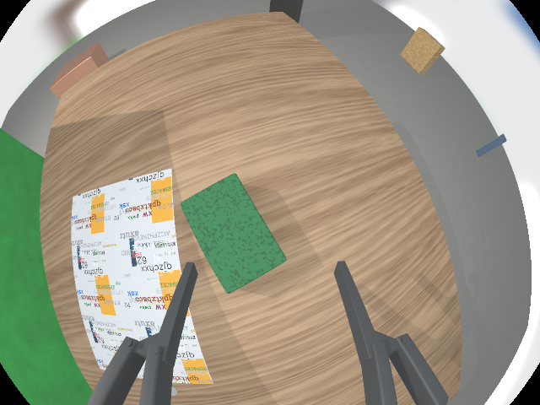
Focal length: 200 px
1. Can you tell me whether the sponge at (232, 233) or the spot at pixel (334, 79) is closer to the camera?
The sponge at (232, 233).
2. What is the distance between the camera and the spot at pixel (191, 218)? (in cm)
19.1 cm.
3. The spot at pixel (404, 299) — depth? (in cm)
21.6 cm.
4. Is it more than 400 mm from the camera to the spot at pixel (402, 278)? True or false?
False.
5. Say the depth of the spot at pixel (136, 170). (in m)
0.233 m.
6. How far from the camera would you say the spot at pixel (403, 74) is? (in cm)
136.3 cm.
